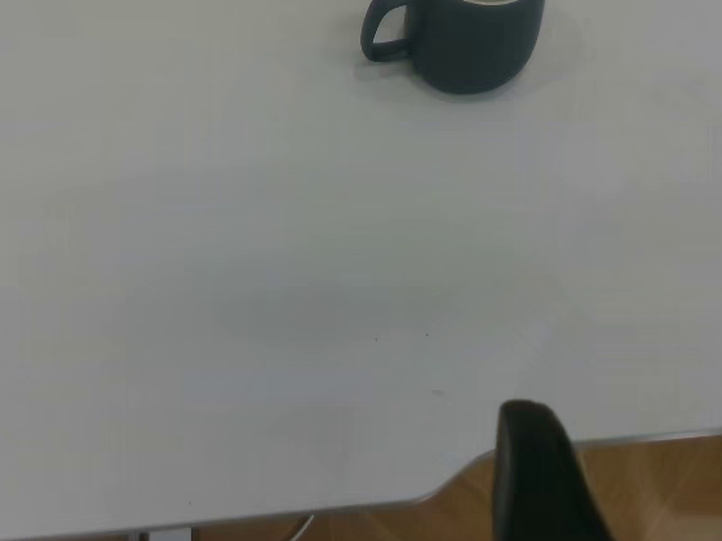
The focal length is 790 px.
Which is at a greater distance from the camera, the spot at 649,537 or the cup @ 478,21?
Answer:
Farther: the spot at 649,537
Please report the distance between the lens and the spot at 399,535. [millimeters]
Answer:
Estimated at 1540 millimeters.
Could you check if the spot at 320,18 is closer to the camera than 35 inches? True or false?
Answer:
true
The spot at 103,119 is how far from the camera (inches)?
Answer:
It's about 21.9 inches away.
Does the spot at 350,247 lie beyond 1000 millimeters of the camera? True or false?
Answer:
false
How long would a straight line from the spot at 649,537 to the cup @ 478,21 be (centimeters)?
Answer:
Roughly 135.5 centimeters in a straight line.
